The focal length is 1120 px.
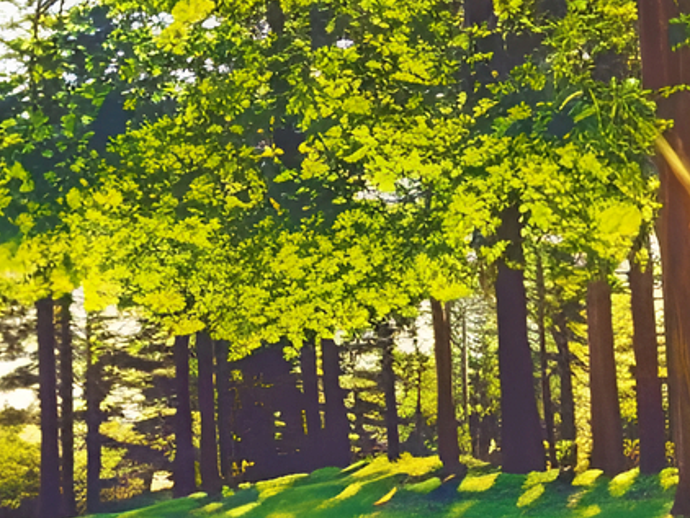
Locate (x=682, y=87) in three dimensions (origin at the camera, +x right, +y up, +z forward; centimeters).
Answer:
(388, 198, 1247)

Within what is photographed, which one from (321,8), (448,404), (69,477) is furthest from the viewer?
(69,477)

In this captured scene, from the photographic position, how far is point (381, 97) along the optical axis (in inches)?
543

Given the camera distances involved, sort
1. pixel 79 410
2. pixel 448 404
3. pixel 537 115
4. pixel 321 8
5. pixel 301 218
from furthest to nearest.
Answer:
pixel 79 410 > pixel 448 404 > pixel 321 8 > pixel 301 218 > pixel 537 115

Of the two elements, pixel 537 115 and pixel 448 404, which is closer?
pixel 537 115

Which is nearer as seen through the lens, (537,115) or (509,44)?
(537,115)

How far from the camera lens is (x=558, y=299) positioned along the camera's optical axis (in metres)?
37.2

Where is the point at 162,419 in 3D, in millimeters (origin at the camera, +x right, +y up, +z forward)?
(-9319, -8332, 61353)

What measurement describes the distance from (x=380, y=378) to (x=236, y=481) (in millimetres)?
34485

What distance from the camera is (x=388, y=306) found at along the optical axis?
52.7 ft

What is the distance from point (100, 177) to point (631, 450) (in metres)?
29.1

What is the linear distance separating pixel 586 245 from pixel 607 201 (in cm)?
285

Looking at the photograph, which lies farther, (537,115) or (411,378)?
(411,378)

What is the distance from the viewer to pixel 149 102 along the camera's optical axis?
45.5 ft

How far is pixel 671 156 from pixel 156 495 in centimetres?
3059

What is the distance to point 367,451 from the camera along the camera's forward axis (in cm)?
7389

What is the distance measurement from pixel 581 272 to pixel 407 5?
8.31 m

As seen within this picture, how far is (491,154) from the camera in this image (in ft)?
41.5

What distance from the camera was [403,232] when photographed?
1419cm

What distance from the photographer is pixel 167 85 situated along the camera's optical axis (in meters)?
14.2

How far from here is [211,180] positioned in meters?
13.8

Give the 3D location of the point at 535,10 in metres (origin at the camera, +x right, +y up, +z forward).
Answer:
(3.01, 3.95, 17.44)

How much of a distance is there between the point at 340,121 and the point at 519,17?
128 inches
